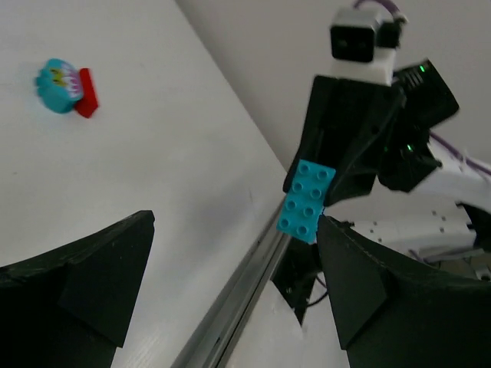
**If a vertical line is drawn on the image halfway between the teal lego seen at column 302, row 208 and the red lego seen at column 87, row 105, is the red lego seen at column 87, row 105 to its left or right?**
left

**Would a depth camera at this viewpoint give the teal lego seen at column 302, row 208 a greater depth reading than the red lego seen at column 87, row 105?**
no

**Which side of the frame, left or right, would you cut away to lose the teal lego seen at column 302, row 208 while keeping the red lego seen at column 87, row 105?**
right

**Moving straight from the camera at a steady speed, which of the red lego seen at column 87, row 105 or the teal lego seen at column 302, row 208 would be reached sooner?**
the teal lego

